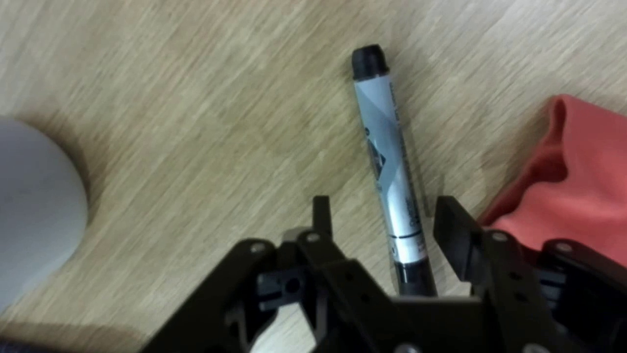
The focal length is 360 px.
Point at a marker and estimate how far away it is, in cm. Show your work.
Position in the image: (392, 162)
Opposite edges: (376, 176), (408, 169)
Size in pixels = sqrt((408 - 376)^2 + (176 - 169)^2) = 33 px
True size ≈ 1.4 cm
Distance from the camera = focal length * true size / size in pixels = 360 * 1.4 / 33 = 15.3 cm
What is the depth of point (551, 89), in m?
0.16
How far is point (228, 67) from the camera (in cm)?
16.3
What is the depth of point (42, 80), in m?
0.17
